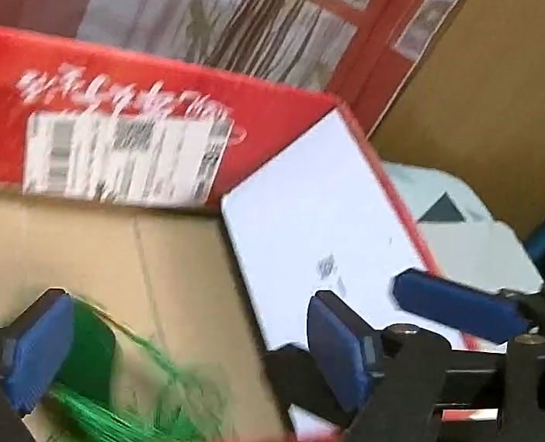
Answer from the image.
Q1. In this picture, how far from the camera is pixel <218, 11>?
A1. Looks like 546 millimeters.

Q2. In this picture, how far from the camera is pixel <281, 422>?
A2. Looks like 349 millimeters.

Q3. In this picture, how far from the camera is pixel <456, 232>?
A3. Looks like 617 millimeters.

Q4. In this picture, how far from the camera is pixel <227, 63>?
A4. Looks like 601 millimeters.

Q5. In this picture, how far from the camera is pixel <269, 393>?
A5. Looks like 359 millimeters.

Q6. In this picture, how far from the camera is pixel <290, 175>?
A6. Looks like 400 millimeters.

